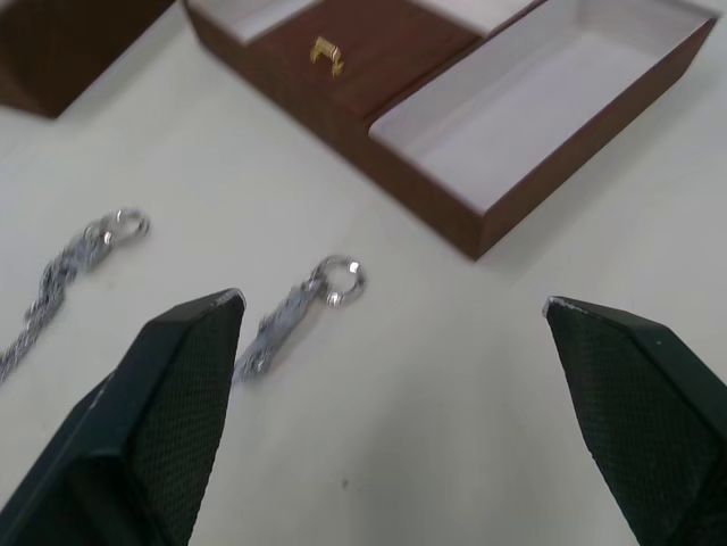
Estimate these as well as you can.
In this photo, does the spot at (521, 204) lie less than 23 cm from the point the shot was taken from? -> Yes
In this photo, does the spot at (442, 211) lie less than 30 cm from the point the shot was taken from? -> Yes
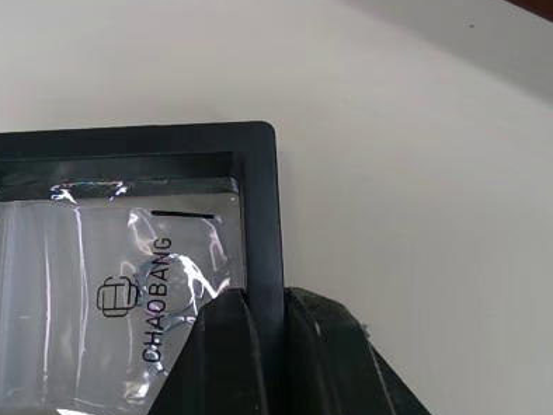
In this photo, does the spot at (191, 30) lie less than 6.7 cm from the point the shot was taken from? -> No
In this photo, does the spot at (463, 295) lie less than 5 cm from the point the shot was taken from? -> No
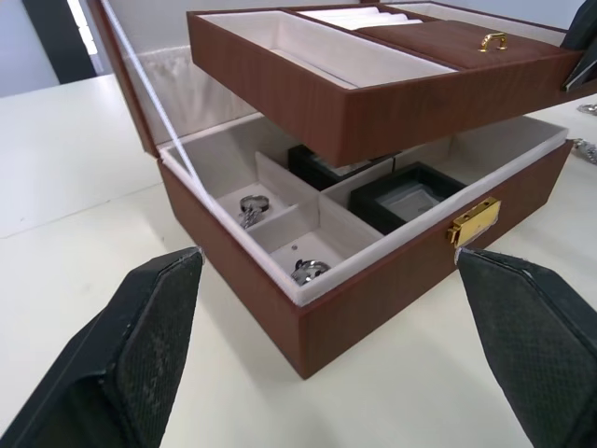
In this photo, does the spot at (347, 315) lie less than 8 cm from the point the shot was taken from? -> No
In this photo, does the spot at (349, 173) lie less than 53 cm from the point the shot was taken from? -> Yes
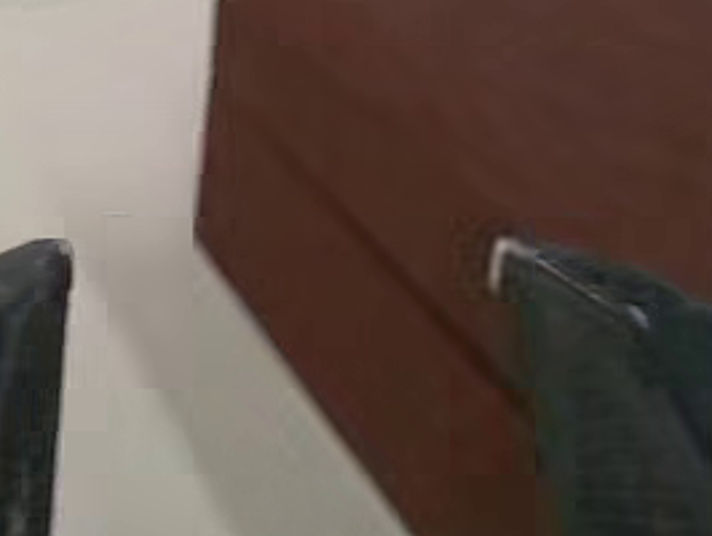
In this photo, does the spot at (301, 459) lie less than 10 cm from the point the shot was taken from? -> No
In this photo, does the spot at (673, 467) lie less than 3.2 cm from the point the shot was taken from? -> No
